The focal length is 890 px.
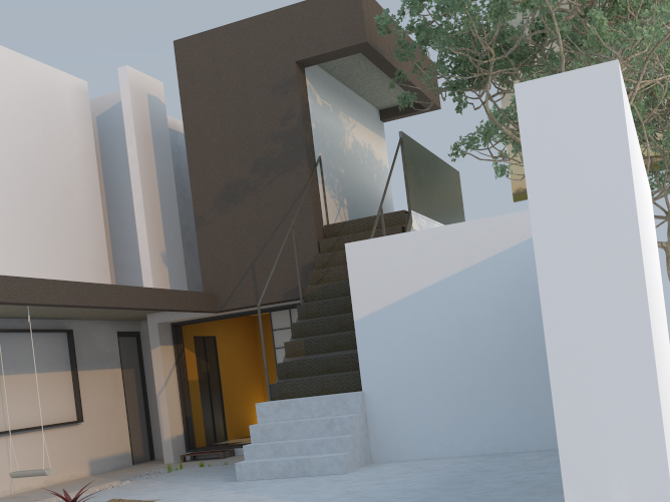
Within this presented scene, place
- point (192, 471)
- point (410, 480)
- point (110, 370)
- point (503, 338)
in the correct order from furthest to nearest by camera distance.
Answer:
1. point (110, 370)
2. point (192, 471)
3. point (503, 338)
4. point (410, 480)

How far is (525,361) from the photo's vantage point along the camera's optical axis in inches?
328

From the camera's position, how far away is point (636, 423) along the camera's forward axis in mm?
4155

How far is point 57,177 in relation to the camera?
12.5 meters

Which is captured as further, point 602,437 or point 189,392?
point 189,392

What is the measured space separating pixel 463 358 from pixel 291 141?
14.6 feet

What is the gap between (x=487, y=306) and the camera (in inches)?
335

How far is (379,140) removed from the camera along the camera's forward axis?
48.8 ft

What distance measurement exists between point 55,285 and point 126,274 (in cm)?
495

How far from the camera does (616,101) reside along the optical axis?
4335 millimetres

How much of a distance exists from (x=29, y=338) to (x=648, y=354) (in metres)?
8.94

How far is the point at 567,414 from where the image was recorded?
427 centimetres

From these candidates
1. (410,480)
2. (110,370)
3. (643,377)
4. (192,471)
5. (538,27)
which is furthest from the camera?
(110,370)

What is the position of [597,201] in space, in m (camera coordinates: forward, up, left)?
(4.32, 0.23, -1.24)

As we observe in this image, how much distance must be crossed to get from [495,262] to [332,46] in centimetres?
442

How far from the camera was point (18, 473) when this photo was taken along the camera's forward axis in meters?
8.72

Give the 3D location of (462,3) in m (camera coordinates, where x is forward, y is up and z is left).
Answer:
(9.39, 2.46, -1.28)

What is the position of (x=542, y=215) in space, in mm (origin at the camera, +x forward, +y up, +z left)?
(4407, 164, -1005)

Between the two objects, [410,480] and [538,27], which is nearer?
[410,480]

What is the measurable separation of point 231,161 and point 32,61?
3.13 meters

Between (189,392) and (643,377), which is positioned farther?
(189,392)

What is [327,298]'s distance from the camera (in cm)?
1063

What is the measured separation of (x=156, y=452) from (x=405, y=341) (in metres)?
6.24
